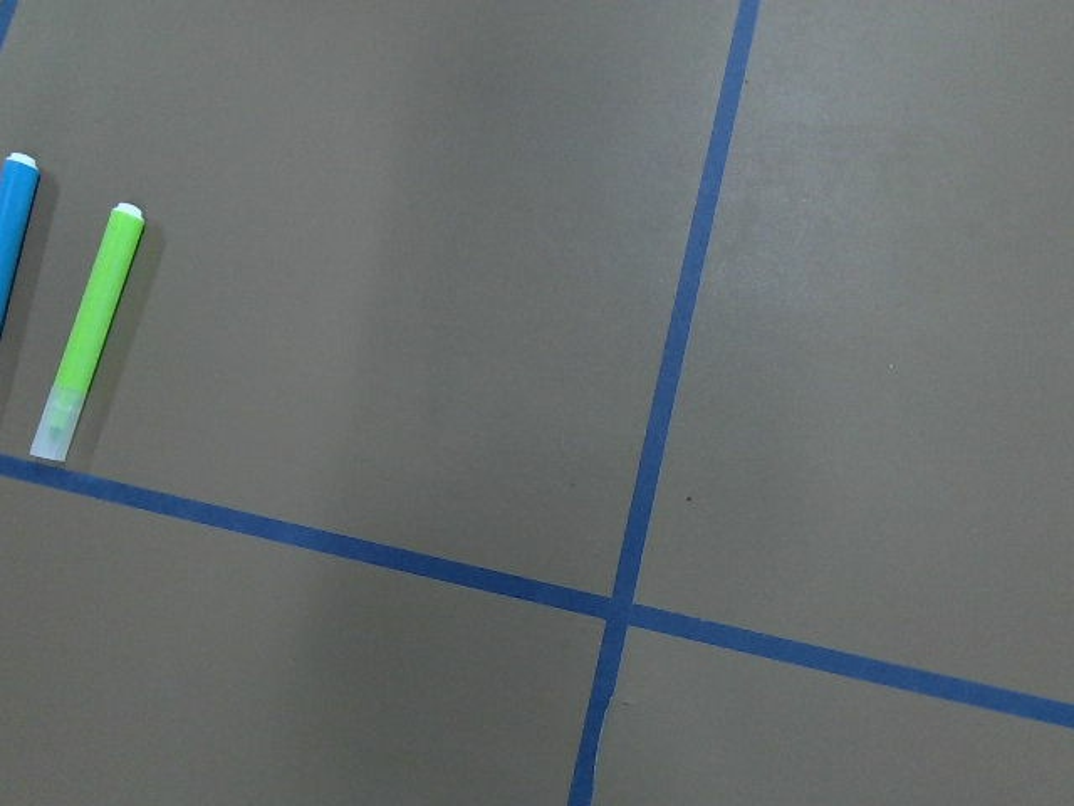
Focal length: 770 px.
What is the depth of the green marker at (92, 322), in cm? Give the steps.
Actual span ≈ 13.2 cm
Edges: (46, 458), (132, 206)
Span in the image = √((132 - 46)² + (458 - 206)²) = 266 px
Distance = focal length · actual span / span in the image = 770 · 13.2 / 266 = 38.2 cm
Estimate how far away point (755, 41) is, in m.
0.401
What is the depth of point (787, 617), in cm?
35.3
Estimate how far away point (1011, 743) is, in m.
0.338
